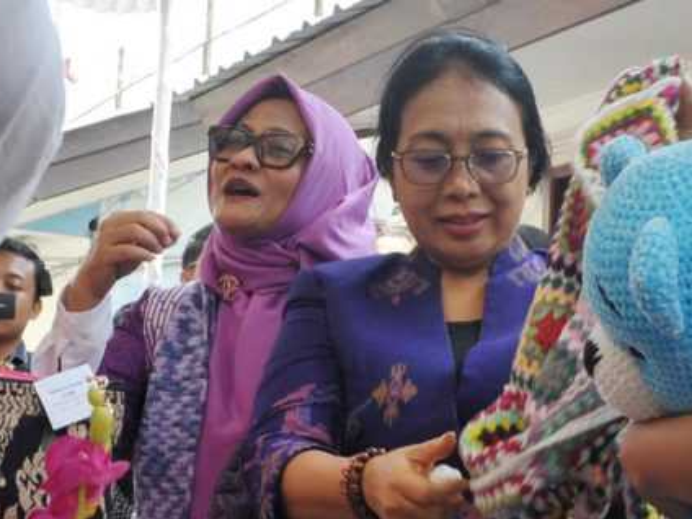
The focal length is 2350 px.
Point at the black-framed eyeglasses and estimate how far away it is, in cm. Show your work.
Location: (472, 160)
Opposite edges: (397, 165), (527, 154)
Span in pixels = sqrt((527 - 397)^2 + (165 - 154)^2) = 130 px
True span ≈ 12.7 cm
Depth = focal length * true span / span in pixels = 2350 * 12.7 / 130 = 229.6 cm
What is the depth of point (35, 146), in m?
1.117
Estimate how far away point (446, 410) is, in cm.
218.5
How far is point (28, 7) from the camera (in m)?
1.092
